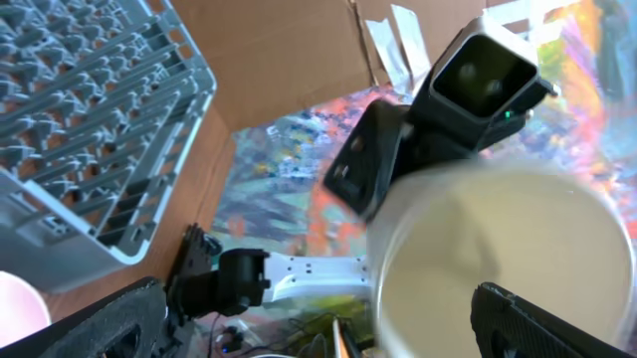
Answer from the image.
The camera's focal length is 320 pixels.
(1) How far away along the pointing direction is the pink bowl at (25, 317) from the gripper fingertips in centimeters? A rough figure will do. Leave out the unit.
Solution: 13
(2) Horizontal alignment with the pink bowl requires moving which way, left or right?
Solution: left
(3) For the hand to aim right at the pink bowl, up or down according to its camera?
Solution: down
